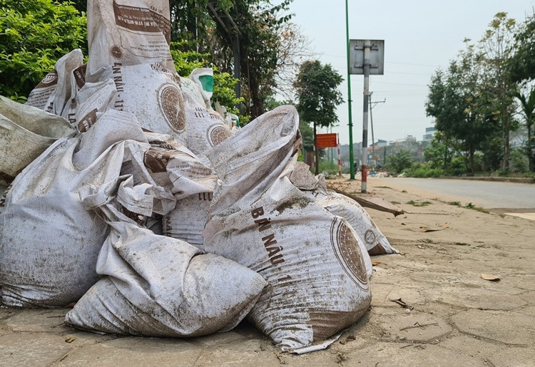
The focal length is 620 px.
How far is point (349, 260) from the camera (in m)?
1.911
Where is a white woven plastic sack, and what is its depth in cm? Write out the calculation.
Pixel: (284, 236)
Edge pixels: (240, 132), (327, 335)
Size in pixels = √((327 − 240)² + (335 − 132)²) = 221 px
Physical size ≈ 68.0 cm
Depth = focal length × physical size / size in pixels = 620 × 68.0 / 221 = 190.8 cm
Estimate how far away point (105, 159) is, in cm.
202.9
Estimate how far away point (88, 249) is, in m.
1.972
